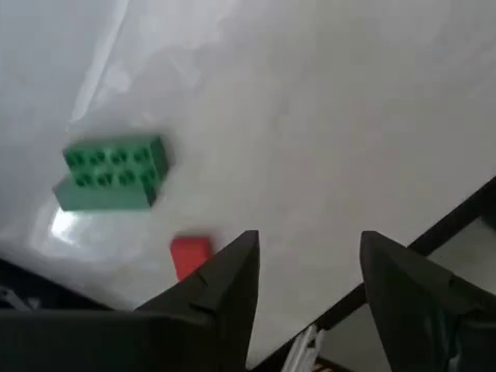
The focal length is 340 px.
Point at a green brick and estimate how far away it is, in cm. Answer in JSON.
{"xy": [112, 174], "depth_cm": 23.9}
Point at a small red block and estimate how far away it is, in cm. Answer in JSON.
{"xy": [191, 256], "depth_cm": 29.2}
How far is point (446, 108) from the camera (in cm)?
22.7
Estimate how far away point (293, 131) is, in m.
0.24
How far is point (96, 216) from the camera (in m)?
0.29
